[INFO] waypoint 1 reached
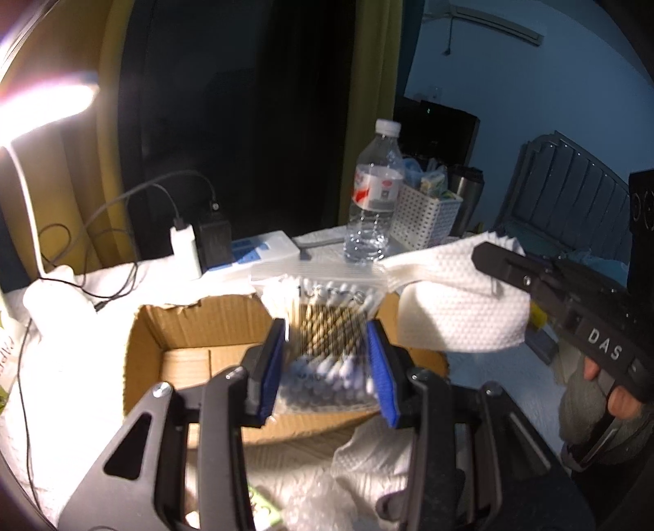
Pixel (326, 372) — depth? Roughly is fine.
11cm
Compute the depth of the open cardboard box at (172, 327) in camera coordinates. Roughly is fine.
21cm
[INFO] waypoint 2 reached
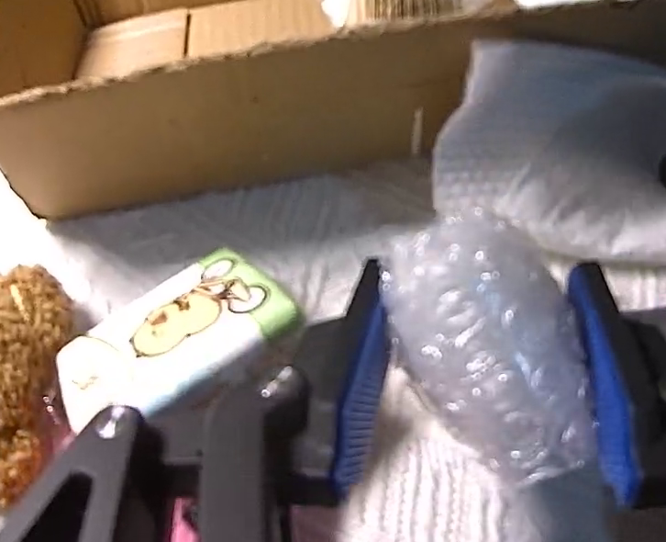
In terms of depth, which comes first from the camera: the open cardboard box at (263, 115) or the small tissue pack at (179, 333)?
the small tissue pack
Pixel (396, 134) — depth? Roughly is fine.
18cm
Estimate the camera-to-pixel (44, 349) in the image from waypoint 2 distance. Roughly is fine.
15cm
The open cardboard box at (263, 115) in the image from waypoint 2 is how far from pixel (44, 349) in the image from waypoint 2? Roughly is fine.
10cm
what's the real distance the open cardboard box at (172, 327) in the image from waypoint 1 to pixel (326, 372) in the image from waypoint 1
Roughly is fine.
18cm
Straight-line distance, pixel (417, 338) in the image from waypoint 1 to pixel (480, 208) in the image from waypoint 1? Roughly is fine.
211cm
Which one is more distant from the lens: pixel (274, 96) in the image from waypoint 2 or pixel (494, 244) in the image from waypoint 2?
pixel (274, 96) in the image from waypoint 2
